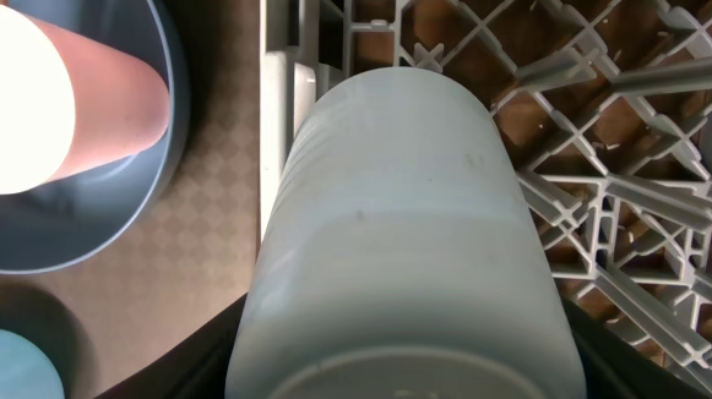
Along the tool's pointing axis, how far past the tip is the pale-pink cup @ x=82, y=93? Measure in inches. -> ~3.4 in.
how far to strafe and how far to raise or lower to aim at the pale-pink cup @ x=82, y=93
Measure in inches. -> Left 4.9 in, up 1.4 in.
